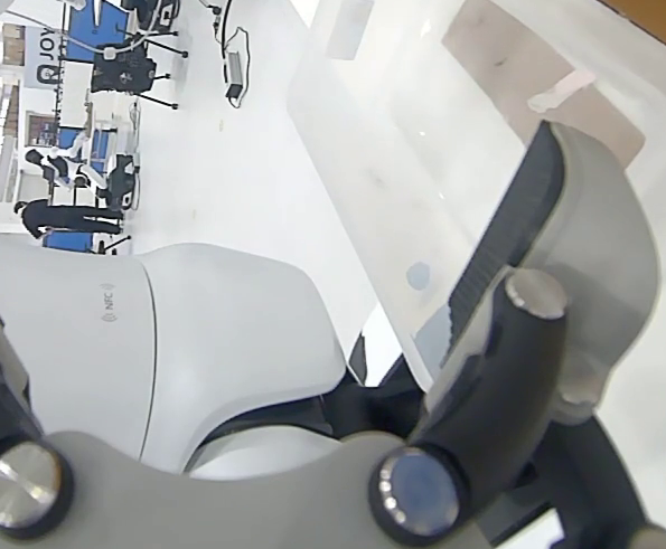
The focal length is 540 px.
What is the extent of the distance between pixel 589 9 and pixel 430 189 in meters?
0.18

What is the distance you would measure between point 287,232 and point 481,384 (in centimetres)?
221.3

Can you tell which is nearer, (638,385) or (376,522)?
(376,522)

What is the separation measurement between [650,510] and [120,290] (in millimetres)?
386

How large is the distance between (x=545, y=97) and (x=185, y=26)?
3521 mm

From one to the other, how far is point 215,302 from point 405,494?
459mm

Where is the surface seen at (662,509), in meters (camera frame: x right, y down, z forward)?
(0.163, 0.113, 0.333)

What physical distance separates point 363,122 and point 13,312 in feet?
1.20

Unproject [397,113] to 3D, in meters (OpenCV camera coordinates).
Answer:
(0.069, -0.147, 0.494)

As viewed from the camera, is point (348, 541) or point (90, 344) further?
point (90, 344)

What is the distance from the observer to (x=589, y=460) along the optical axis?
8.9 centimetres

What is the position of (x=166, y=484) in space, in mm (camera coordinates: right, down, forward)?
(-18, 23, 64)

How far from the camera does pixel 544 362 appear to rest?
0.08 metres

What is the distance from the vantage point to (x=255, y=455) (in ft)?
1.67

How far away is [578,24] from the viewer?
33.4cm

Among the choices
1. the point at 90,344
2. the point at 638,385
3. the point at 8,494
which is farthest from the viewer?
the point at 90,344

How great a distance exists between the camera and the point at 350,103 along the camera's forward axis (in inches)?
20.86

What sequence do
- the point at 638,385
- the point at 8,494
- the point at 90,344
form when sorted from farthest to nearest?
the point at 90,344 → the point at 638,385 → the point at 8,494

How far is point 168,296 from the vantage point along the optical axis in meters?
0.50

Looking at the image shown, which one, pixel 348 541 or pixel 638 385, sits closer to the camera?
pixel 348 541

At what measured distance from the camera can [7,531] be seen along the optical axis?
0.06 metres

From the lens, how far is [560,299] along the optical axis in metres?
0.09

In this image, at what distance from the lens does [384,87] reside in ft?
1.66
